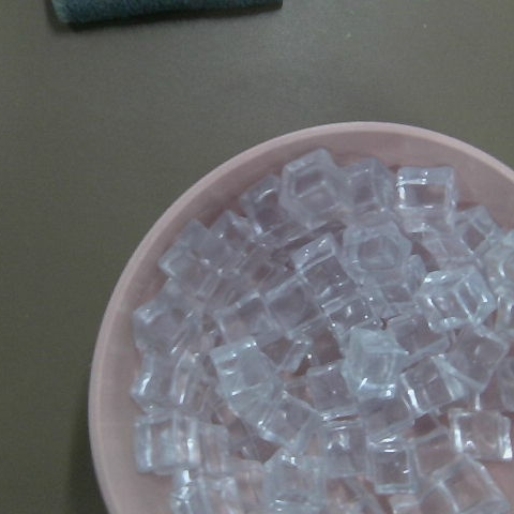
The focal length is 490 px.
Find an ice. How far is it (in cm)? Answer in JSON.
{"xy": [454, 297], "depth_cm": 21.2}
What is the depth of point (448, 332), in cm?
22.4
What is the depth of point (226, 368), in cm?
21.6
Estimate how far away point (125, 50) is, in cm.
26.6
